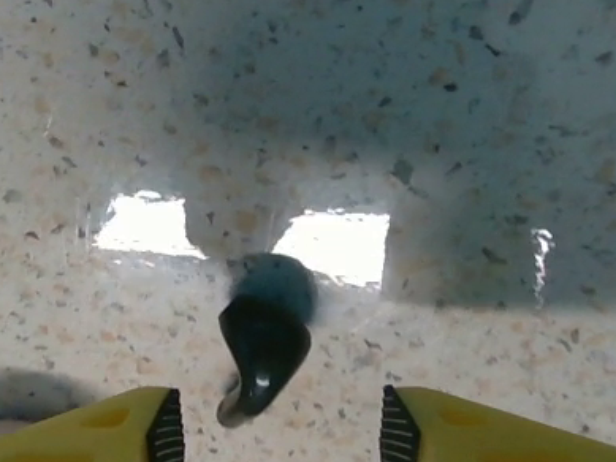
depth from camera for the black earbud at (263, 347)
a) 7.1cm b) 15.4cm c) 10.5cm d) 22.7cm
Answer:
c
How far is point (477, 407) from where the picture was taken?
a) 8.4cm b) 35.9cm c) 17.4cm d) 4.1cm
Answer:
a
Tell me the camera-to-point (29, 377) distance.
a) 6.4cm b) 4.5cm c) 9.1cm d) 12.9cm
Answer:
d
